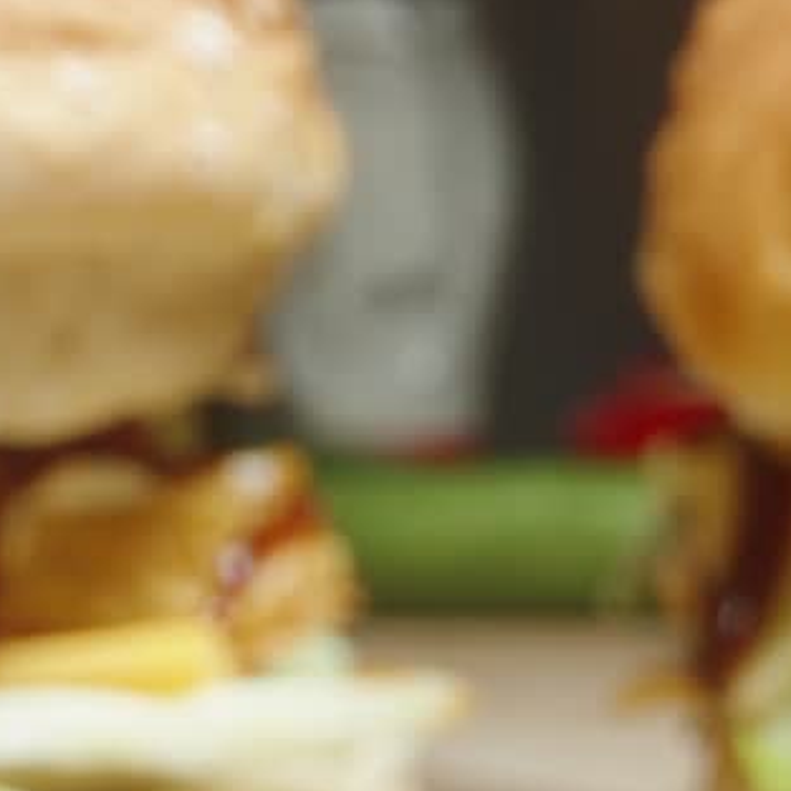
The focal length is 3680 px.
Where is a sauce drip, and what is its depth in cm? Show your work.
Position in the image: (751, 557)
Edges: (713, 688), (784, 456)
Size in the image = sqrt((784 - 713)^2 + (688 - 456)^2) = 243 px
True size: about 2.3 cm
Distance = focal length * true size / size in the image = 3680 * 2.3 / 243 = 34.8 cm
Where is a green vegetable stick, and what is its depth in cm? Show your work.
Position in the image: (499, 531)
Edges: (334, 519), (655, 539)
Size in the image = sqrt((655 - 334)^2 + (539 - 519)^2) = 322 px
True size: about 5.0 cm
Distance = focal length * true size / size in the image = 3680 * 5.0 / 322 = 57.1 cm
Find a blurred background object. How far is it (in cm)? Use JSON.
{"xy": [403, 228], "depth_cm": 64.6}
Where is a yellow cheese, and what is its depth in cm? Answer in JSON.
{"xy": [112, 658], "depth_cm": 31.5}
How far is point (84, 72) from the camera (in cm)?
31.1
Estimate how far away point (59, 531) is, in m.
0.332
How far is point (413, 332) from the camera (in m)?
0.662
